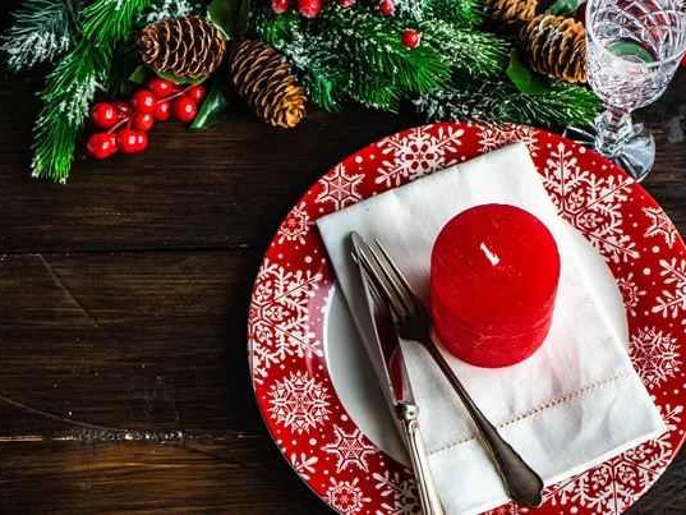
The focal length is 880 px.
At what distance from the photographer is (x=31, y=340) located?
32.2 inches

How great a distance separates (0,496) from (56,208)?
0.90 ft

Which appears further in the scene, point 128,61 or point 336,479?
point 128,61

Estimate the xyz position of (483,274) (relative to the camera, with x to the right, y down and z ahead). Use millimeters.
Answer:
(103, 12, 646)

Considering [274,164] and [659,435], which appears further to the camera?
[274,164]

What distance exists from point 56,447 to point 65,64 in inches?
14.4

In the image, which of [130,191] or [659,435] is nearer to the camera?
[659,435]

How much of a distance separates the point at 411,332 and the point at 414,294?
34 millimetres

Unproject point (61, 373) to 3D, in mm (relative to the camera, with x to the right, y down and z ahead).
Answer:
(-257, 106, 803)

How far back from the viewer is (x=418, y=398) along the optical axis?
727 mm

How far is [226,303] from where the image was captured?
81 centimetres

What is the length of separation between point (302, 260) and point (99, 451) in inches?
9.7

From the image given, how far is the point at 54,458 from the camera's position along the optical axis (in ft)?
2.55

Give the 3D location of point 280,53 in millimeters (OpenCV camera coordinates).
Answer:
(-62, -202, 869)

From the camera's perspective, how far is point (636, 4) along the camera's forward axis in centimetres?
83

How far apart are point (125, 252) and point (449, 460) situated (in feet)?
1.20

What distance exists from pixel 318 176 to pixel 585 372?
314mm

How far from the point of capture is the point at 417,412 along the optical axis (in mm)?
704

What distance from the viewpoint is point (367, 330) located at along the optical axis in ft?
2.45

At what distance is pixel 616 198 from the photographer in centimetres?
78

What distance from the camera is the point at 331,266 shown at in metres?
0.78
